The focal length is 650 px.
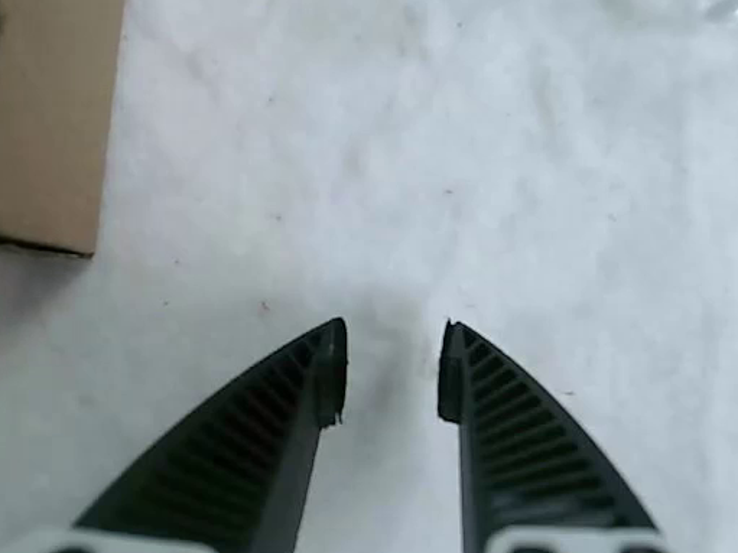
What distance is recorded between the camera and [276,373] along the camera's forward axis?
11.8 cm

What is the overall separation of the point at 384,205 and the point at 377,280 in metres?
0.022

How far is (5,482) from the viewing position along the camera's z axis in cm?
17.1

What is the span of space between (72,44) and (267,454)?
112 millimetres

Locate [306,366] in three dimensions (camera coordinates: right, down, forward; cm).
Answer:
(-1.2, 1.7, 12.3)

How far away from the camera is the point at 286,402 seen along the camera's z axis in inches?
4.38

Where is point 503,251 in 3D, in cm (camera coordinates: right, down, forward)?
(3.9, -0.7, 18.7)

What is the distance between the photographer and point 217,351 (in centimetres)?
17.8

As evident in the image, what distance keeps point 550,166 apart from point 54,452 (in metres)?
0.158

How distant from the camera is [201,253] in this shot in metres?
0.181

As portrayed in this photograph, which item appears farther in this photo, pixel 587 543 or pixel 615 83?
pixel 615 83

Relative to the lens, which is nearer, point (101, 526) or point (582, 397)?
point (101, 526)

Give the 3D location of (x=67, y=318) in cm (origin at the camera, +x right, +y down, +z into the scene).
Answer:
(-8.0, 1.1, 17.6)

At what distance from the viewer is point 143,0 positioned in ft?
0.620

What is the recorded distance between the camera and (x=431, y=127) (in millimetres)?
188

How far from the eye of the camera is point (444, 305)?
18.4 centimetres

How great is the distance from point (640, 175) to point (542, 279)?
0.043 metres

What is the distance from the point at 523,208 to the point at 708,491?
0.097m

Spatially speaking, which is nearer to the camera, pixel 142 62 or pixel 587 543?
pixel 587 543

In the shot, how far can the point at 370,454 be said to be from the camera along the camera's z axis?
17.9 cm

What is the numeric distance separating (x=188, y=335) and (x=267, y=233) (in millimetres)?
35
